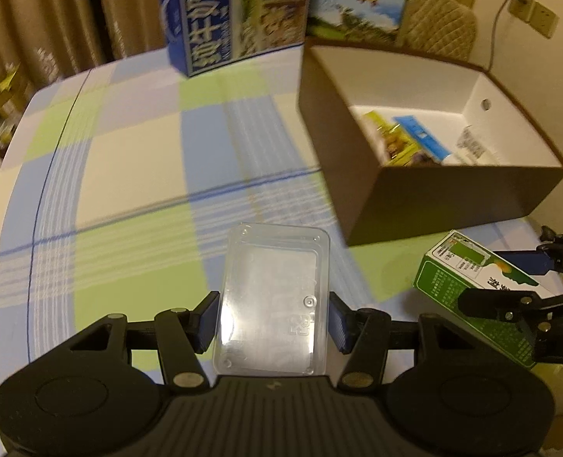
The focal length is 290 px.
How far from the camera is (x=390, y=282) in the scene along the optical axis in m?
0.274

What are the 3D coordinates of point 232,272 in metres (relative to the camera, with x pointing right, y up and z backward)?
(-0.025, -0.023, -0.148)

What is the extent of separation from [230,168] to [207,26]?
0.277 m

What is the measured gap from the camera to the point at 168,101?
1.348 feet

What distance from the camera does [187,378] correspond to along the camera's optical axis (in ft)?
0.194

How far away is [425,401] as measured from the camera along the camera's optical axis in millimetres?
47

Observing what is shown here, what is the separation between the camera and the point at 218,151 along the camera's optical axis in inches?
13.98

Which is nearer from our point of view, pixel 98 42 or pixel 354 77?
pixel 354 77

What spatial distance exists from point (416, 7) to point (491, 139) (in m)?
0.457

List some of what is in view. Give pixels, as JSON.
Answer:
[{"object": "clear case", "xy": [275, 299]}]

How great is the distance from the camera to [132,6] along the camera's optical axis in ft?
3.108

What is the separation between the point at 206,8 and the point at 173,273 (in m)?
0.412

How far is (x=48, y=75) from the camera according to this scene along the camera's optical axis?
3.404ft

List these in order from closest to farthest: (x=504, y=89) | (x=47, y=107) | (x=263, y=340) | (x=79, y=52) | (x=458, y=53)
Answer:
1. (x=263, y=340)
2. (x=504, y=89)
3. (x=47, y=107)
4. (x=458, y=53)
5. (x=79, y=52)

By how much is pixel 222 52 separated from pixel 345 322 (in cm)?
51.2

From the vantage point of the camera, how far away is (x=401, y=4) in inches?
15.46

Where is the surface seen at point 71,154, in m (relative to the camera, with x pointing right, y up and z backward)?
(-0.317, 0.111, -0.342)

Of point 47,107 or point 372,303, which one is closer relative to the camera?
point 372,303
